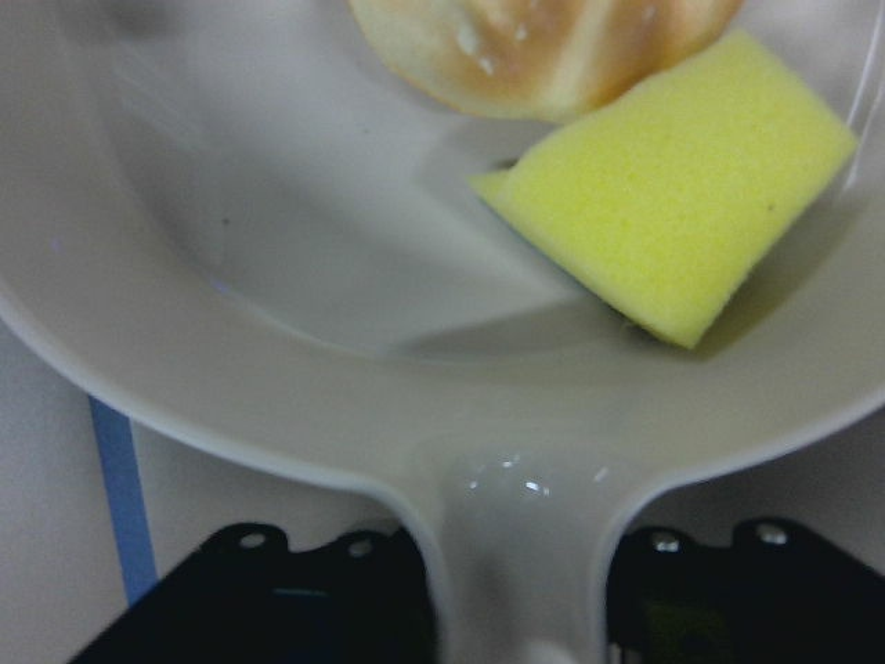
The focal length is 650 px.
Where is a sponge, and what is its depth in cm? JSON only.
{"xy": [661, 194], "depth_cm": 14.1}
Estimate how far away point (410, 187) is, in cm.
16.7
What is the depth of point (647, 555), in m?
0.109
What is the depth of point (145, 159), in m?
0.160
